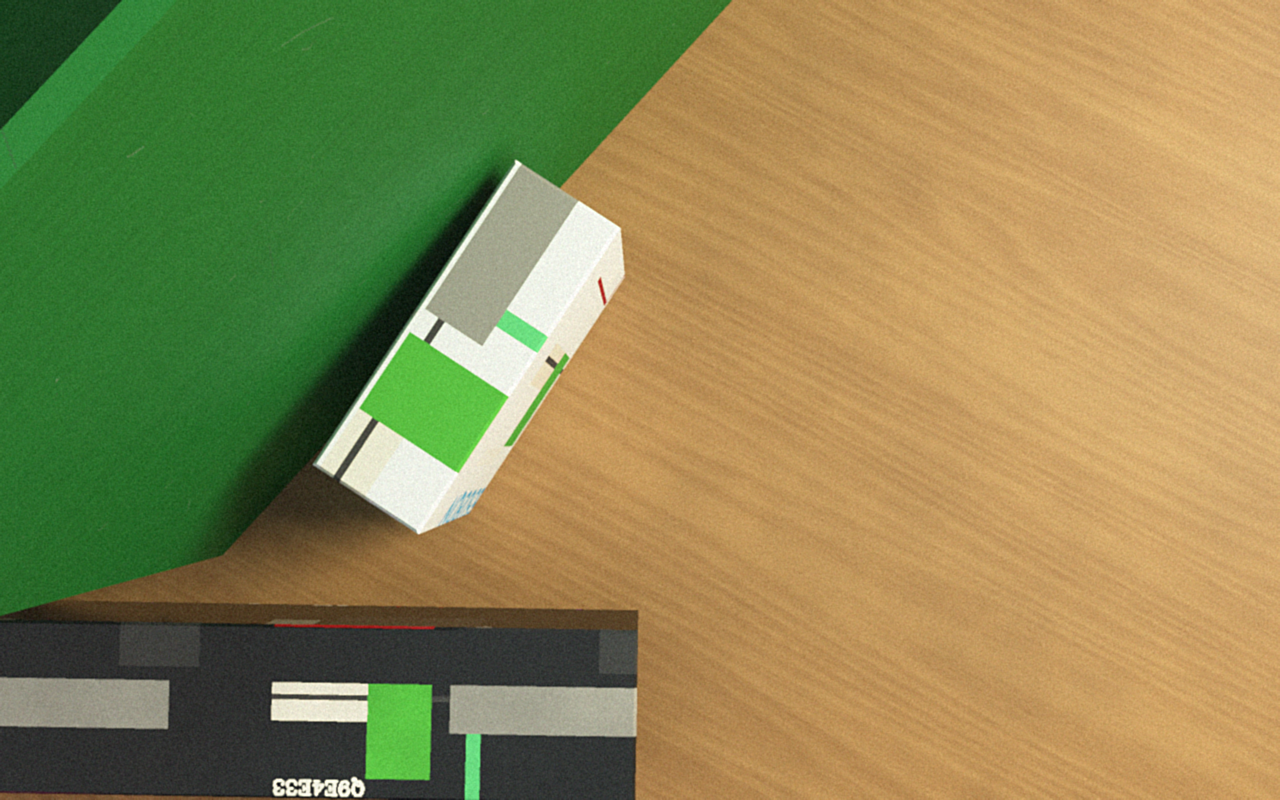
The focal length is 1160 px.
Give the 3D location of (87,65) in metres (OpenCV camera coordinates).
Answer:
(-0.059, -0.036, 0.124)

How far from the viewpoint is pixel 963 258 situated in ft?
1.129

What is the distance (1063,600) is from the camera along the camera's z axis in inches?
13.41

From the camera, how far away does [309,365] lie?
0.268 m

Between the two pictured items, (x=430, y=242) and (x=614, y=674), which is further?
(x=614, y=674)

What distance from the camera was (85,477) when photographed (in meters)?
0.205

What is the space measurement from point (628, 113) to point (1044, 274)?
133 millimetres

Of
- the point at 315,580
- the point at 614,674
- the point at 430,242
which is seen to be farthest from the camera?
the point at 315,580

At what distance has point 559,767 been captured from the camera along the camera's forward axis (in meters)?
0.301

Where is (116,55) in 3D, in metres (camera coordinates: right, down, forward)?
(-0.056, -0.037, 0.124)

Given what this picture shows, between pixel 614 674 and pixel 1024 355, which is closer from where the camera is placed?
pixel 614 674

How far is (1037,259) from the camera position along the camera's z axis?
34.4cm

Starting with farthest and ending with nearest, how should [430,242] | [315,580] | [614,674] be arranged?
[315,580] → [614,674] → [430,242]

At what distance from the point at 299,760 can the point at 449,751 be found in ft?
0.128

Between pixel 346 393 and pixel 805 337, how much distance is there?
0.437 ft

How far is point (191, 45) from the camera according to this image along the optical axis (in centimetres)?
13.3

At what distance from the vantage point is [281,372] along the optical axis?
0.254 meters

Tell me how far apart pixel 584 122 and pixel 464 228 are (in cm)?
4.7

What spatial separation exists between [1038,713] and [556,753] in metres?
0.144

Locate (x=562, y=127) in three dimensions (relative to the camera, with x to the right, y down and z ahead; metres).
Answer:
(-0.020, -0.069, 0.295)

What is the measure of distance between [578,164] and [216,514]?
0.141 metres

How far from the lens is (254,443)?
279mm
